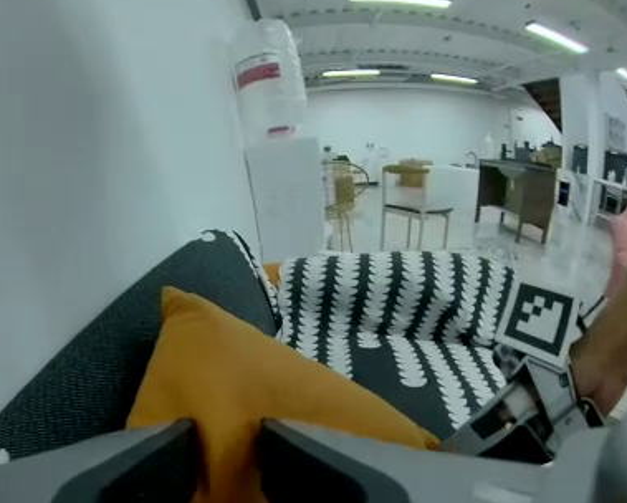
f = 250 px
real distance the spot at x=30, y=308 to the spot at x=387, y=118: 7954 mm
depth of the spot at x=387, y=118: 6813 mm
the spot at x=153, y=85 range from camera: 323 mm
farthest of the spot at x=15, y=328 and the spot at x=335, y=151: The spot at x=335, y=151
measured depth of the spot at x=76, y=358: 114 mm
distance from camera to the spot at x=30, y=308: 99 mm
